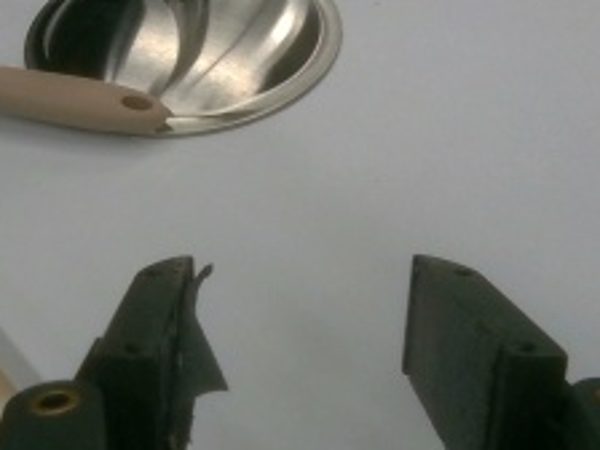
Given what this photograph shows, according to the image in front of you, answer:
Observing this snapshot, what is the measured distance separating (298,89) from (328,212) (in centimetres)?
6.7

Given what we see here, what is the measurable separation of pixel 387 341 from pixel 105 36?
0.628 feet

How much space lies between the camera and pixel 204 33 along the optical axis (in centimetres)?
27.5

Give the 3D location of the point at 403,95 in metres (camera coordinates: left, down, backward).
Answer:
(-0.044, -0.057, -0.264)

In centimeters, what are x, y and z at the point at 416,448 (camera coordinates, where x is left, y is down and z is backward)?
(-3.3, 6.3, -16.4)

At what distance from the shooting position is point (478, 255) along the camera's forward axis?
0.686ft

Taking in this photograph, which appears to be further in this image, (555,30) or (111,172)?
(555,30)

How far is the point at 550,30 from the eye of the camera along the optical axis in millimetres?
297

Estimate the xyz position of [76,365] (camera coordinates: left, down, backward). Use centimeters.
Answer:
(7.0, 4.4, -17.5)

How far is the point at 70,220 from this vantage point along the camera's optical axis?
21.1 cm

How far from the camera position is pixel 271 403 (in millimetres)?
171

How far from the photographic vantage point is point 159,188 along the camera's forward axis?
0.223 metres

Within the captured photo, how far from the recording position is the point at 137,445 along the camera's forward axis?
7.0cm

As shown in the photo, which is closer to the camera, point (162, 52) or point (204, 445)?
point (204, 445)

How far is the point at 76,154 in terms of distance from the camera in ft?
0.764

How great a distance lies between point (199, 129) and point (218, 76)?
0.033m

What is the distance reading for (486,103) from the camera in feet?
0.860

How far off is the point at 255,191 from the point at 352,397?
8.8 centimetres

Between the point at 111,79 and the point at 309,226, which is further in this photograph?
the point at 111,79

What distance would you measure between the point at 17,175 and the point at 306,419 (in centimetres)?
14.9

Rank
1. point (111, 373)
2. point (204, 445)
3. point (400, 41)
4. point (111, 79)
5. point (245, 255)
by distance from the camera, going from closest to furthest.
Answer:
point (111, 373) < point (204, 445) < point (245, 255) < point (111, 79) < point (400, 41)

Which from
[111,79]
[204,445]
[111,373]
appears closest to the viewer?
[111,373]

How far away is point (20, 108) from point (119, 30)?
0.213ft
